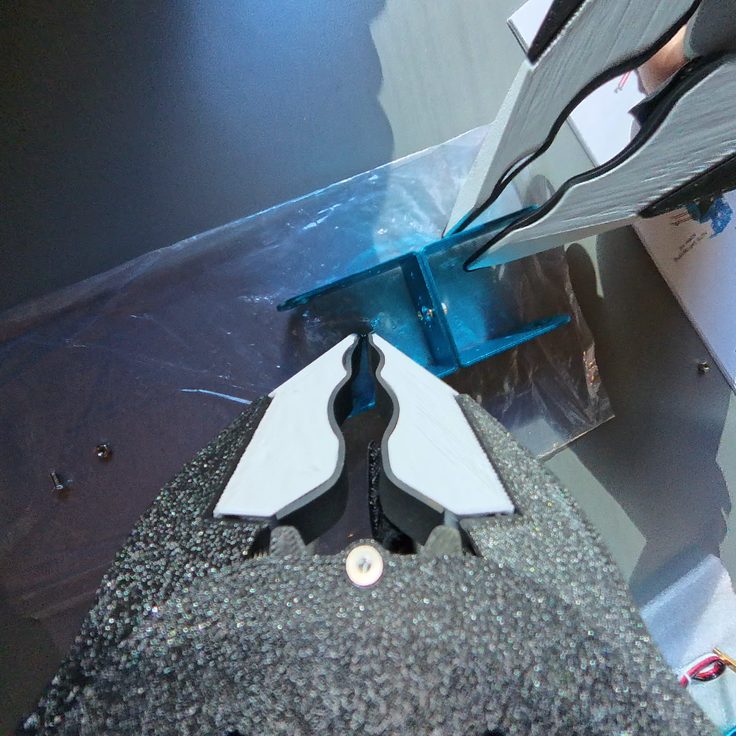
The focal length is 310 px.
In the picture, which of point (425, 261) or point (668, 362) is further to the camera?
point (668, 362)

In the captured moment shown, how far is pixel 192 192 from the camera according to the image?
0.137 m

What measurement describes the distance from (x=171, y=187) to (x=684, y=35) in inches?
7.67

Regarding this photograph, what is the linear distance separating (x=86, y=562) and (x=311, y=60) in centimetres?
25.4

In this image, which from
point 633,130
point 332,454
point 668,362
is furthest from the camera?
point 668,362

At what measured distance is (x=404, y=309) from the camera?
0.516 feet

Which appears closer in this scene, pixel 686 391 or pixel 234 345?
pixel 234 345

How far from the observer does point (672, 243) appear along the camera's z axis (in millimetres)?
178

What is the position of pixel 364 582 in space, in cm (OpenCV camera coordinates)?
(-0.1, 3.5, 5.1)

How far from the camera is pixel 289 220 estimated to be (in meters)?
0.145

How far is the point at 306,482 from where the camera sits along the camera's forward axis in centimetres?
7.0

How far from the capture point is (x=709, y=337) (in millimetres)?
189

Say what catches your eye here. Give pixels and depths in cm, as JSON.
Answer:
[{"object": "nut", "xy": [101, 450], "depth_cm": 14.2}, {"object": "screw", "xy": [59, 480], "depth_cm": 14.0}, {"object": "assembly", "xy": [438, 318], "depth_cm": 13.9}]

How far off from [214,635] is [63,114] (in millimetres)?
193

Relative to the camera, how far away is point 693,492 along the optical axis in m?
0.201

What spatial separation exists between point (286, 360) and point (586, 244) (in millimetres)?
175

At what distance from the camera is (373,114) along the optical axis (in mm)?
146

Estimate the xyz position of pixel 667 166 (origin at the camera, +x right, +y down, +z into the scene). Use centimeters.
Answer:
(9.6, -6.4, 9.9)
